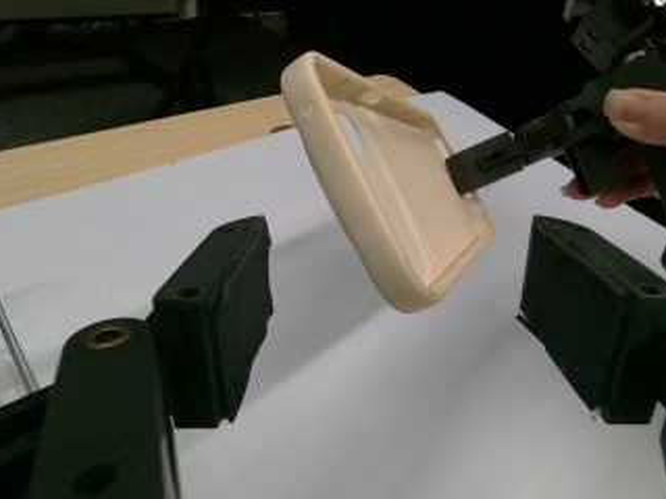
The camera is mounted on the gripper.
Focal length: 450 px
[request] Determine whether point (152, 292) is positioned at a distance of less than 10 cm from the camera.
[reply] nope
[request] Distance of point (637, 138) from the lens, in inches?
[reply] Approximately 8.0 in.
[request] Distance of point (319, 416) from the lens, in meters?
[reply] It's roughly 0.262 m from the lens.
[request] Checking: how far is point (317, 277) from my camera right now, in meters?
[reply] Maybe 0.336 m.
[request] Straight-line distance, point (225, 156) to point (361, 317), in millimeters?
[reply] Somewhere around 203 mm.
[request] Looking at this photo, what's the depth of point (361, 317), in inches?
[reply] Looks like 12.5 in.
